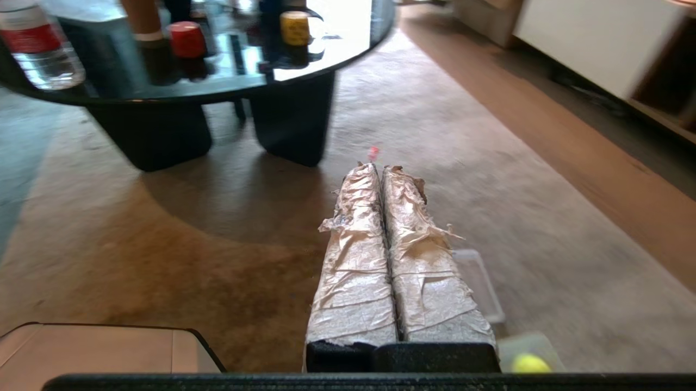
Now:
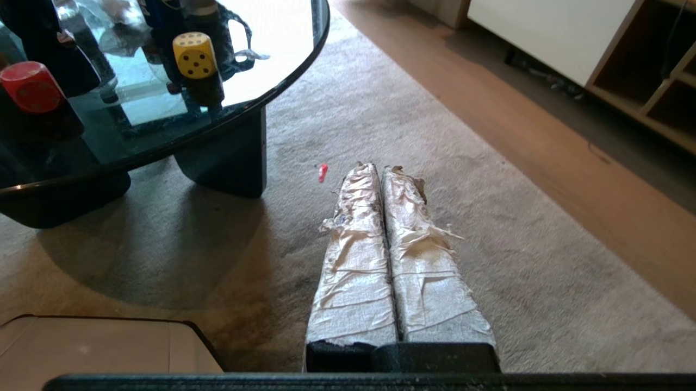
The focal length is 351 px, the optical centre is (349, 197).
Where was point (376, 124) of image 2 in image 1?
[423, 120]
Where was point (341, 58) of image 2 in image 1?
[396, 64]
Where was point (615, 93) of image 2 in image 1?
[654, 106]
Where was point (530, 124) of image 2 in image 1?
[568, 131]
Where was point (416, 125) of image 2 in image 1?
[460, 124]
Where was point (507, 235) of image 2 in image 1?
[536, 219]
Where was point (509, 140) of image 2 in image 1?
[547, 144]
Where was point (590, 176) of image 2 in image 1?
[623, 180]
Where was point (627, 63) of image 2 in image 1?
[668, 81]
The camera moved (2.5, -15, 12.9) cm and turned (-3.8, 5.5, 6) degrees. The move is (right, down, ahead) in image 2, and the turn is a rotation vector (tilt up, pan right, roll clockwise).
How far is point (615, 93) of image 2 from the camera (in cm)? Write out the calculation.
Same point in image 1: (654, 106)
Lens distortion: small
Without the rotation = (654, 106) rotated by (3.8, -5.5, -6) degrees = (594, 60)
Parallax in y = 60 − 93 = -33 px
Pixels from centre = 60 − 197 = -137 px
Depth = (focal length × move down − pixels from centre × move ahead) ÷ parallax = (351 × (-15) − (-137) × 12.9) ÷ (-33) = (-5265 − (-1767.3)) ÷ (-33) = -3497.7 ÷ (-33) = 106.0 cm
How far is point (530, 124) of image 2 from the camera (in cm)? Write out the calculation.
Same point in image 1: (568, 131)
Lens distortion: small
Without the rotation = (568, 131) rotated by (3.8, -5.5, -6) degrees = (518, 91)
Parallax in y = 91 − 124 = -33 px
Pixels from centre = 91 − 197 = -106 px
Depth = (focal length × move down − pixels from centre × move ahead) ÷ parallax = (351 × (-15) − (-106) × 12.9) ÷ (-33) = (-5265 − (-1367.4)) ÷ (-33) = -3897.6 ÷ (-33) = 118.1 cm
